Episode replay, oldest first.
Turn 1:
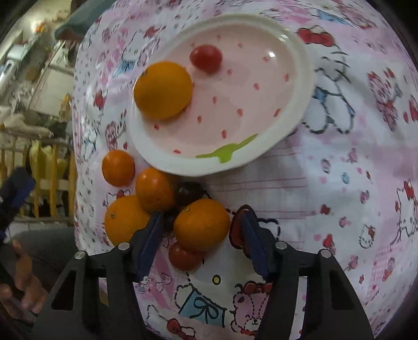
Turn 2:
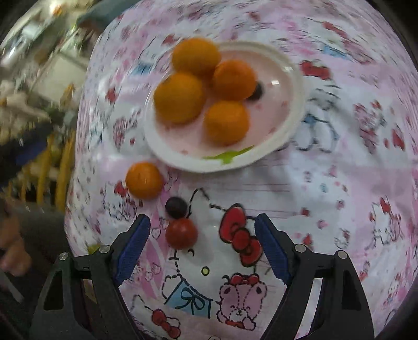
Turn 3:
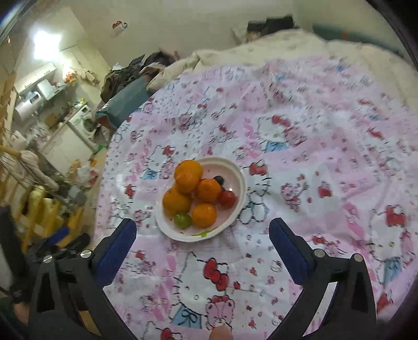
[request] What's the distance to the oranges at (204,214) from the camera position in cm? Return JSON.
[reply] {"answer_cm": 27.2}
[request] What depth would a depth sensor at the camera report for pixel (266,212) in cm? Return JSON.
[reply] {"answer_cm": 24.7}
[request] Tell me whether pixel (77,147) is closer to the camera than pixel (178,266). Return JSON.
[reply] {"answer": false}
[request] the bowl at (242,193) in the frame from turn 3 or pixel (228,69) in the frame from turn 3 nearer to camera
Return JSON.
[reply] {"answer": "bowl at (242,193) in the frame from turn 3"}
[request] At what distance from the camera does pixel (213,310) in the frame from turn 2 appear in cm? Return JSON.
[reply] {"answer_cm": 11.8}
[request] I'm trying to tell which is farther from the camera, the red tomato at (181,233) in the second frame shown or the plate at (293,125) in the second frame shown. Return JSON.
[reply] {"answer": "red tomato"}
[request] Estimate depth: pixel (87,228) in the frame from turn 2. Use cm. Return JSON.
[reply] {"answer_cm": 20.5}
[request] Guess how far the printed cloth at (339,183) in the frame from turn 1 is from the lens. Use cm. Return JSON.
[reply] {"answer_cm": 8.2}
